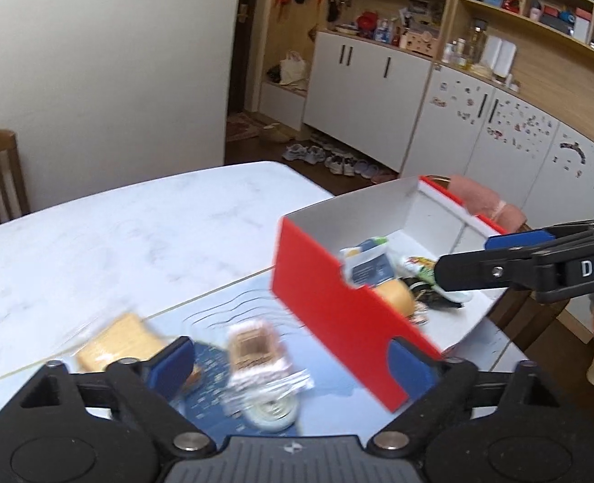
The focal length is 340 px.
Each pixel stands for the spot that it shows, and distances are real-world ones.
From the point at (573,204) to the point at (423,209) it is 58.7 inches.
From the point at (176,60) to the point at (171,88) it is 4.3 inches.
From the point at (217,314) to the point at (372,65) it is 84.9 inches.
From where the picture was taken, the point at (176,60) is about 41.6 inches away.
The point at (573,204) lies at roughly 52.5 inches from the camera.
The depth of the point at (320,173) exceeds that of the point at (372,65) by 14.0 inches.
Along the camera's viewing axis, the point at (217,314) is 14.5 inches out.
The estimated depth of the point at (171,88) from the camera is 43.9 inches.
